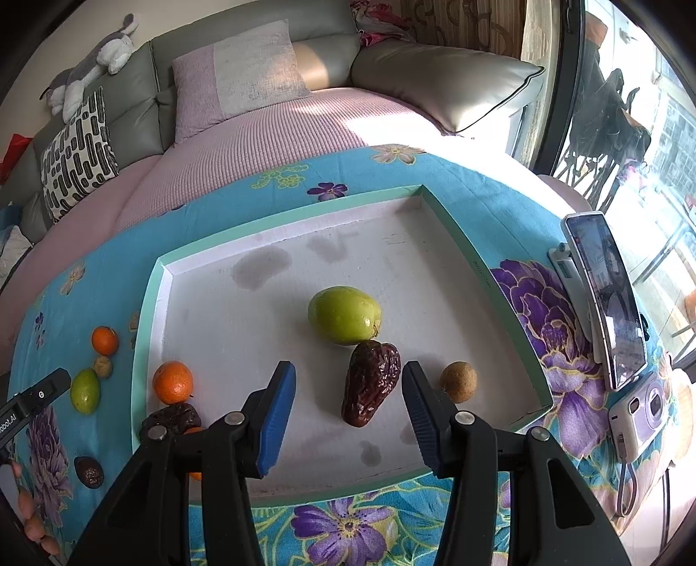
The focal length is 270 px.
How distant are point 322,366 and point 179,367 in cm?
11.0

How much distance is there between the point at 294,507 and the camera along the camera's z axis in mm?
133

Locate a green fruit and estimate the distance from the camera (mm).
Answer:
(345, 315), 166 mm

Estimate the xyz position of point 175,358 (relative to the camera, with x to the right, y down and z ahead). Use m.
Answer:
(-0.151, 0.052, 0.196)

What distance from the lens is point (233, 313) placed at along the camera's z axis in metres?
0.22

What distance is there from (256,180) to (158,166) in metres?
0.41

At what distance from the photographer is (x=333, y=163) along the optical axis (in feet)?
1.11

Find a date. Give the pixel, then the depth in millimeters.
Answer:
[371,383], 150 millimeters

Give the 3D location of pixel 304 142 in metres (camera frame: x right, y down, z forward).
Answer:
(-0.073, -0.272, 0.400)

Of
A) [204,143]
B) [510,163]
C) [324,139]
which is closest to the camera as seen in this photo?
[510,163]

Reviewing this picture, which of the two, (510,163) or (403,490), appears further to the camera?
(510,163)

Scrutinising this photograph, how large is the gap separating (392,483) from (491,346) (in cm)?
12.2

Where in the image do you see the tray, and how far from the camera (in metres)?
[457,248], 0.215 metres

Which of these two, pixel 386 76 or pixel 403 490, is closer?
pixel 403 490

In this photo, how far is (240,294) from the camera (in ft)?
0.74

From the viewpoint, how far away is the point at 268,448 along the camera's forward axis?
0.07m

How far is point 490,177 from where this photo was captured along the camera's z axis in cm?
29.4

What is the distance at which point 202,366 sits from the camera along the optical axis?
7.52 inches

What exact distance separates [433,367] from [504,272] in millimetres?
113

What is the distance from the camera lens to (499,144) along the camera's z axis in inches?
17.20
